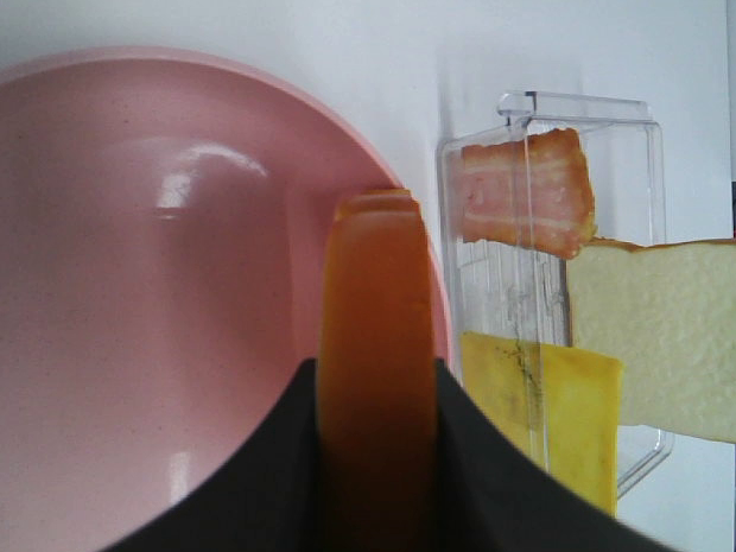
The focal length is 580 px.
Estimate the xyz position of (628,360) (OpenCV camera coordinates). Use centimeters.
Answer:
(14.4, 4.6, 32.9)

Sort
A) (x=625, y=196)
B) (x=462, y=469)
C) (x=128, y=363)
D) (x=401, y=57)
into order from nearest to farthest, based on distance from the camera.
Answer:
(x=462, y=469) < (x=128, y=363) < (x=401, y=57) < (x=625, y=196)

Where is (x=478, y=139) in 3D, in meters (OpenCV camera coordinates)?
(0.049, -0.060, 0.255)

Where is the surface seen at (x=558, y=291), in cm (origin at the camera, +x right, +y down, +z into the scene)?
(11.2, 0.9, 34.7)

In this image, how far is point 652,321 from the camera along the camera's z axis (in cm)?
31.7

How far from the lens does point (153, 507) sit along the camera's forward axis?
0.602 feet

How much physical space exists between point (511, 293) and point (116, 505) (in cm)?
16.6

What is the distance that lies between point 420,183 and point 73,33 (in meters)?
0.151

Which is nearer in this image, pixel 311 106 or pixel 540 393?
pixel 311 106

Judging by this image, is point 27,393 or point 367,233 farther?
point 27,393

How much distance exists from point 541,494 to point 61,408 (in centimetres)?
14.0

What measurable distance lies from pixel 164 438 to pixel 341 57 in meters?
0.155

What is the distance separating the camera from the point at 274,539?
2.49 inches

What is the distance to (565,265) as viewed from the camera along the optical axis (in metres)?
0.349

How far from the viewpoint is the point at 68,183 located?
16.0cm

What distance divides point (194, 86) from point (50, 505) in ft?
0.401

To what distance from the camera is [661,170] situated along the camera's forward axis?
1.066ft

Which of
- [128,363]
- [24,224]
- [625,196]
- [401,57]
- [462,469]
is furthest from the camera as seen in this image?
[625,196]

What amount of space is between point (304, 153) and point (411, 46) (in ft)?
0.305

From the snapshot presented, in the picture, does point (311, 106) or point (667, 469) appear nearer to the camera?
point (311, 106)

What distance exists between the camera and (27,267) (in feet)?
0.512

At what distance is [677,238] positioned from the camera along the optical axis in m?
0.470

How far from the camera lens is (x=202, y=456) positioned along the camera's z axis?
0.632 feet
